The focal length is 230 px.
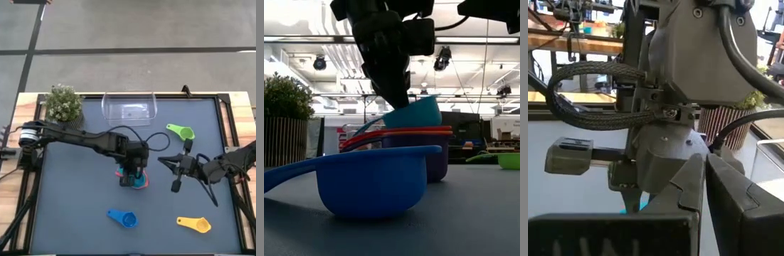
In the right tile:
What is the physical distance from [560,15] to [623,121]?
144.9 centimetres

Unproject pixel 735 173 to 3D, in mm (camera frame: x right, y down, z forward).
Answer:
(28, 16, 81)

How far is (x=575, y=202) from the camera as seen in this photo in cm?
38.1

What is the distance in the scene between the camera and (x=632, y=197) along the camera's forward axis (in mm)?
211

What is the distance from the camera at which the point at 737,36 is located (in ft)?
0.416

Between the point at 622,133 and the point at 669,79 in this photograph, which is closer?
the point at 669,79

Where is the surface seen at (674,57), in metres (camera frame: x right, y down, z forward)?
(0.010, -0.038, 0.126)

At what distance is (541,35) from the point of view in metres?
1.410

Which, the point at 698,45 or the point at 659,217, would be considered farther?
the point at 698,45

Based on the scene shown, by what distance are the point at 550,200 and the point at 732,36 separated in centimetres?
36.7

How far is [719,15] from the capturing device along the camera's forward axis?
0.400 ft

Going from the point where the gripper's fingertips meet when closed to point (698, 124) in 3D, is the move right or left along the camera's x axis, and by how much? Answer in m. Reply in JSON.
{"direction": "right", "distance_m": 0.083}

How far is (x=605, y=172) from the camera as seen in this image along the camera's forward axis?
1.467 ft

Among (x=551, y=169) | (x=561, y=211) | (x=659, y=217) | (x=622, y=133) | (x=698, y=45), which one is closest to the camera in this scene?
(x=659, y=217)

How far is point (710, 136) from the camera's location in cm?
54.9

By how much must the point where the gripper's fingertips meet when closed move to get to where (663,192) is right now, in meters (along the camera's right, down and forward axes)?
(-0.022, 0.000, -0.037)

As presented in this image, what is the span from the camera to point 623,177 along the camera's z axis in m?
0.198

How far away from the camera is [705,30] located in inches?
4.89

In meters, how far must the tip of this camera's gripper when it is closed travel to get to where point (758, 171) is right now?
0.369

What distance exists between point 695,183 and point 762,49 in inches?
161.04

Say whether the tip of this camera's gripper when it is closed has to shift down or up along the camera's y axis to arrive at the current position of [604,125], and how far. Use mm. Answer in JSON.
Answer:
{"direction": "up", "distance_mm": 21}

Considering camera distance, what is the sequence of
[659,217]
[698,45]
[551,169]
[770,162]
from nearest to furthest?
[659,217] < [698,45] < [551,169] < [770,162]

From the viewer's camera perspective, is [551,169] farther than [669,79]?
Yes

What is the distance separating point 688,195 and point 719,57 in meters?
0.088

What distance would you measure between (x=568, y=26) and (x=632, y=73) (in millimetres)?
1495

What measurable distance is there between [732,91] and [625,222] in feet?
0.376

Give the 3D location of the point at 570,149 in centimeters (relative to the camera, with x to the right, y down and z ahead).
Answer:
(-6.4, 1.6, 18.6)
